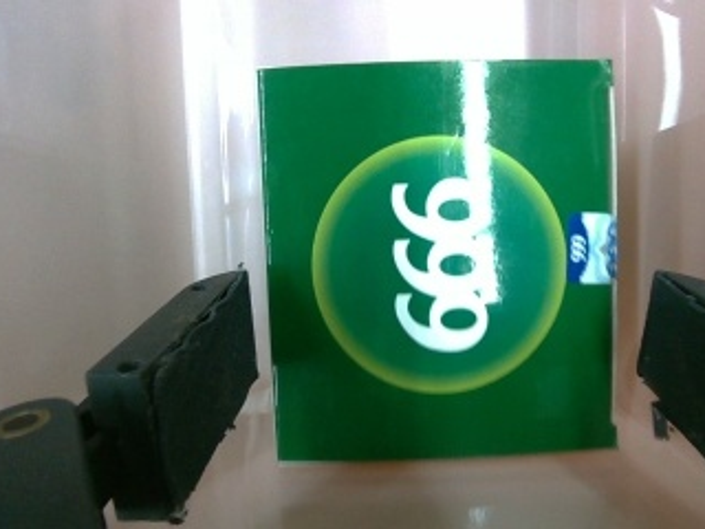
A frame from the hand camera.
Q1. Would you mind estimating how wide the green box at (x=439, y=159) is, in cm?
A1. Just about 7.3 centimeters.

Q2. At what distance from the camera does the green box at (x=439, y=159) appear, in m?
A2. 0.098 meters from the camera.

